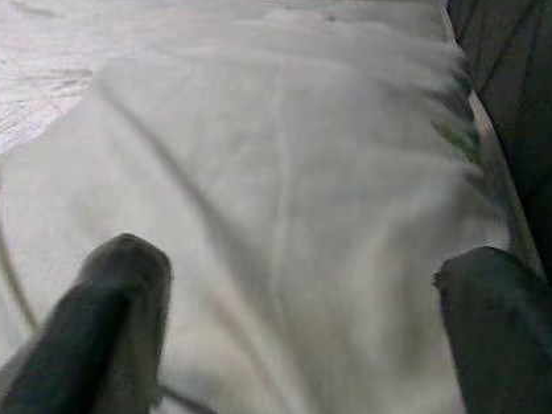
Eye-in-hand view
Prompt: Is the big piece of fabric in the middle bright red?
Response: No, it's a pale grayish white.

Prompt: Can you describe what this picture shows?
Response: A blurry close-up of wrinkled, off-white fabric lying on a pale surface, with two dark gripper fingers in the lower corners and a dark area along the right side.

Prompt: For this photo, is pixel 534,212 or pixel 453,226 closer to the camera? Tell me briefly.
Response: That would be pixel 453,226.

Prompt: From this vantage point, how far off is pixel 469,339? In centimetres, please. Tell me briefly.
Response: Estimated at 9.1 centimetres.

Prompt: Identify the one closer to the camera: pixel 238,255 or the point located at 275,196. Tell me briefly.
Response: Pixel 238,255.

